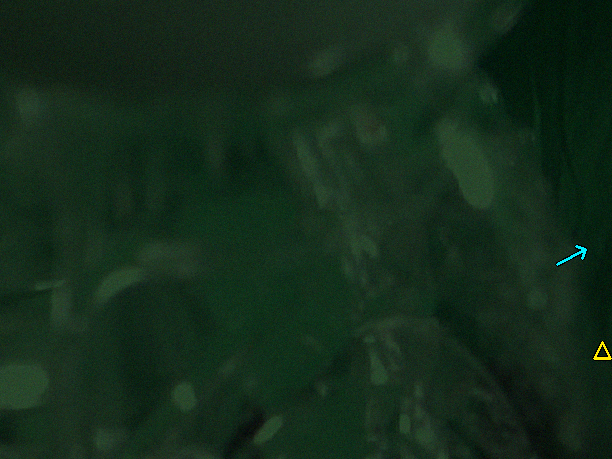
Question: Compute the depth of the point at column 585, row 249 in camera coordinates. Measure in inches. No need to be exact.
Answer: 16 inches

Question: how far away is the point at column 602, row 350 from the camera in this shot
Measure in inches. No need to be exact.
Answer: 16 inches

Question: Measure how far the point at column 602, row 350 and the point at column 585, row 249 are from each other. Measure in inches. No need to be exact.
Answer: 2 inches

